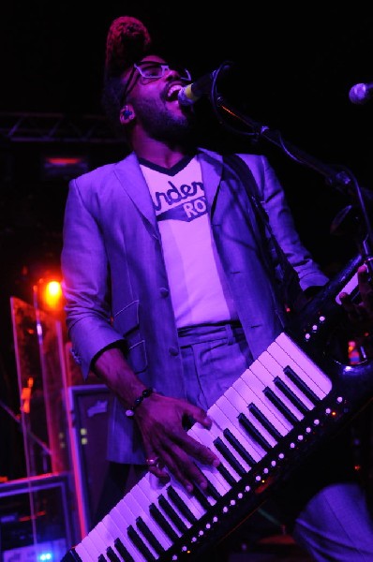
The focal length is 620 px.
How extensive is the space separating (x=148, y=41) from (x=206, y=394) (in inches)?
62.7

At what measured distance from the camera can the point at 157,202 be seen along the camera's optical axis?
87.9 inches

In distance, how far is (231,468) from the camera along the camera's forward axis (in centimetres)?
161

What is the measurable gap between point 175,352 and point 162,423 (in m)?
0.29

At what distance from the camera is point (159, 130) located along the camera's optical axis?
8.05ft

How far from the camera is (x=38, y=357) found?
6.10m

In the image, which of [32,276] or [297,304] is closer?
[297,304]

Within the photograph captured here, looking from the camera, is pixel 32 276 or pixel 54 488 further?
pixel 32 276

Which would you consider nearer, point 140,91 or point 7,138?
point 140,91

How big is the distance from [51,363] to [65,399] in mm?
1143

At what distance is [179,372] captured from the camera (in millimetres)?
1926

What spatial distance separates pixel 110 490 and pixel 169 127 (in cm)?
137

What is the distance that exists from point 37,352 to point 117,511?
4.51m

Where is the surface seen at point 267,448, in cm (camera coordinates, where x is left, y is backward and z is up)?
(-21, -159, -43)

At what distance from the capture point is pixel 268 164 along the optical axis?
2.37 m

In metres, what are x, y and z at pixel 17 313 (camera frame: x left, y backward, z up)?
(1.53, -5.57, -0.29)

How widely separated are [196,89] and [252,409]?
42.4 inches

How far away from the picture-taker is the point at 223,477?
1613 millimetres

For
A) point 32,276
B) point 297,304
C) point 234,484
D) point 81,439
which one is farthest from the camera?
point 32,276

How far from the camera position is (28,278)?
384 inches

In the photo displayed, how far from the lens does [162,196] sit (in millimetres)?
2256

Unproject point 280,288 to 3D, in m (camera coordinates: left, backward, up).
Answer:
(-0.31, -2.03, -0.02)

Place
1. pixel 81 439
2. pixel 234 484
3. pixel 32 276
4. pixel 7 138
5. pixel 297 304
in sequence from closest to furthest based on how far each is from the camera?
pixel 234 484
pixel 297 304
pixel 81 439
pixel 7 138
pixel 32 276
